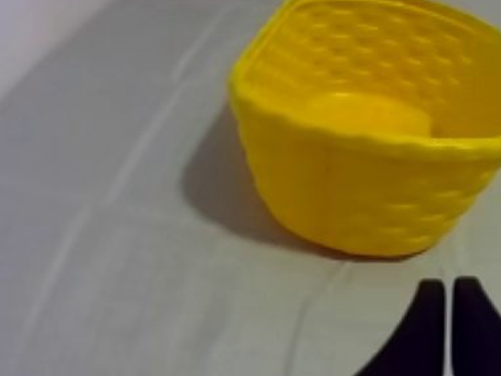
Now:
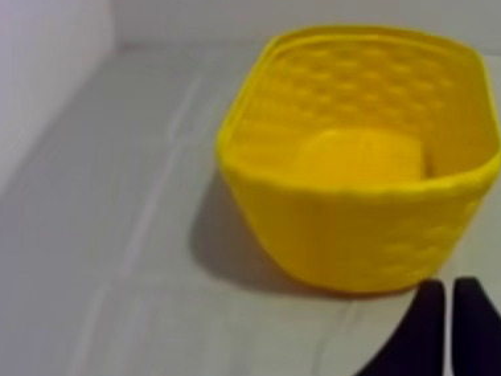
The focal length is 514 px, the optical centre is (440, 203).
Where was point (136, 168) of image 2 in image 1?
[136, 104]
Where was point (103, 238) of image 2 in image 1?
[91, 167]
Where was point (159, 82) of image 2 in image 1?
[170, 26]
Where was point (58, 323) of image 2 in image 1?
[31, 246]
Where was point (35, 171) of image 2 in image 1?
[30, 93]
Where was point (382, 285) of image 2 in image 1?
[379, 248]
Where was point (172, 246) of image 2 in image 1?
[162, 184]
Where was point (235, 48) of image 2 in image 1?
[252, 4]
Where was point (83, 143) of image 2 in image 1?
[85, 73]
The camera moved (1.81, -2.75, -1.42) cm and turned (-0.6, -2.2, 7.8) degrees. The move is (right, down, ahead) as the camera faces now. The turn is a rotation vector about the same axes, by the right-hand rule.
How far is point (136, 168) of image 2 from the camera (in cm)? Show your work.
In image 1: (136, 104)
Lens distortion: too large to triangulate
Depth ≈ 47.4 cm
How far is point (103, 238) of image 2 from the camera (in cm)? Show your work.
In image 1: (91, 167)
Lens distortion: too large to triangulate
Depth ≈ 39.7 cm
